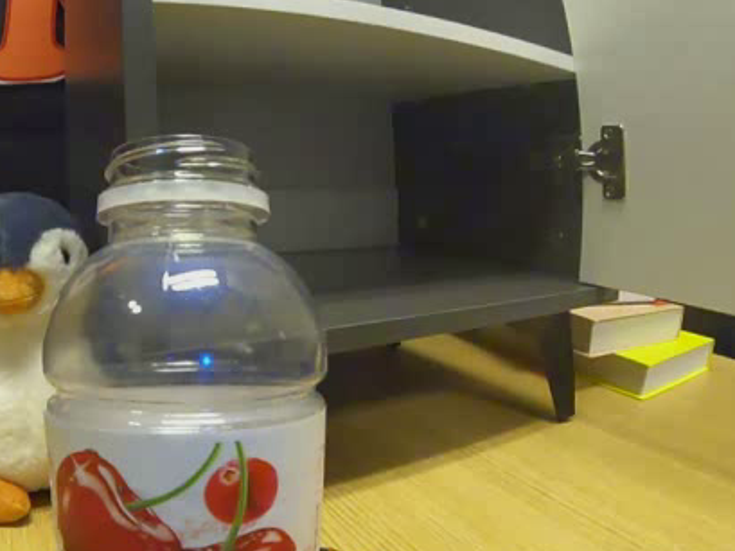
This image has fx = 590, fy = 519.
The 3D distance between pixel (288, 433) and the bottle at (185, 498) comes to 25 mm.
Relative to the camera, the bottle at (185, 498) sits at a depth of 95 mm.
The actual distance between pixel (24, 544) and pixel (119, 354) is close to 276 mm.
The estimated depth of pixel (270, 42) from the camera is 339 mm.
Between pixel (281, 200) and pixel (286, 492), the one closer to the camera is pixel (286, 492).
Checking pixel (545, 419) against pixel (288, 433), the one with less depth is pixel (288, 433).
